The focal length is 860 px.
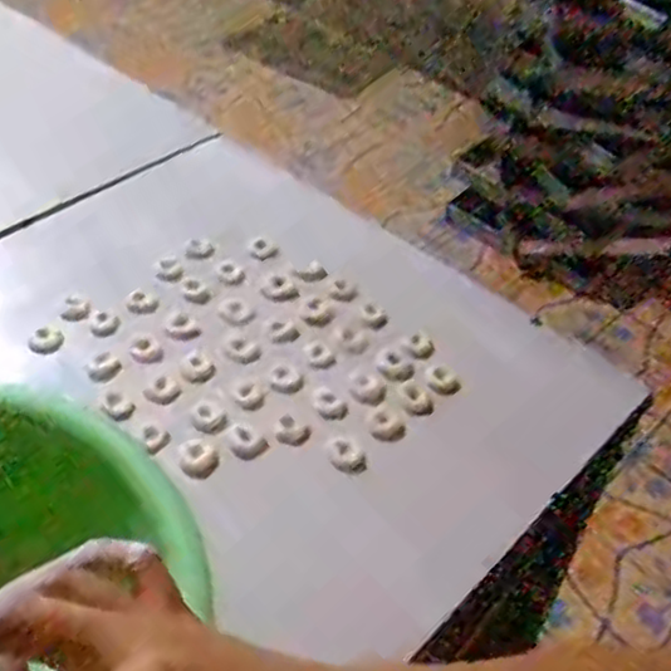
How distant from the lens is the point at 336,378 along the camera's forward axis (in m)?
0.637

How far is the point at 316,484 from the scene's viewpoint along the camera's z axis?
55.9cm

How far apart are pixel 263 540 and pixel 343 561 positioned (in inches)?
2.06

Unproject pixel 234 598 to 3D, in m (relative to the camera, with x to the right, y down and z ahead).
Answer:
(-0.064, 0.167, 0.551)

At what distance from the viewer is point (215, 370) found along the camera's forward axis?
649 millimetres

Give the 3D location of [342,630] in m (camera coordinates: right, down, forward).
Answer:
(0.004, 0.178, 0.531)

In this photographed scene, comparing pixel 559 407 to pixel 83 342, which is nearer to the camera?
pixel 83 342

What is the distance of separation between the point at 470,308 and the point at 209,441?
0.307m

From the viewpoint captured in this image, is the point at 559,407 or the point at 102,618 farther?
the point at 559,407

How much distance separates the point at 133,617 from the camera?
26.2 centimetres

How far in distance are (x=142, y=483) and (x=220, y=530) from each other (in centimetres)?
10.2

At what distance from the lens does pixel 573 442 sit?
825mm

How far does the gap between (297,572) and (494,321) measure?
33.2 centimetres

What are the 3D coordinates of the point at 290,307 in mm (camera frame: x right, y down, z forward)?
(-36, -23, 688)

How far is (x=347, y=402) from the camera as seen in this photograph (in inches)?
24.75

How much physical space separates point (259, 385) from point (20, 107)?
0.538 metres

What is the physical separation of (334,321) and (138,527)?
264mm

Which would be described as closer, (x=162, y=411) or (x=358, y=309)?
(x=162, y=411)

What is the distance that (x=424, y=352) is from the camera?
66.9cm

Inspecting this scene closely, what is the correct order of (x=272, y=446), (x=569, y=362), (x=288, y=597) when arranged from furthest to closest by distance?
(x=569, y=362) → (x=272, y=446) → (x=288, y=597)

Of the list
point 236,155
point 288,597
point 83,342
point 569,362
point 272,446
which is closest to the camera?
point 288,597

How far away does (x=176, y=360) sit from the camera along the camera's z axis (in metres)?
0.651

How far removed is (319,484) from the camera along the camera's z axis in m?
0.559
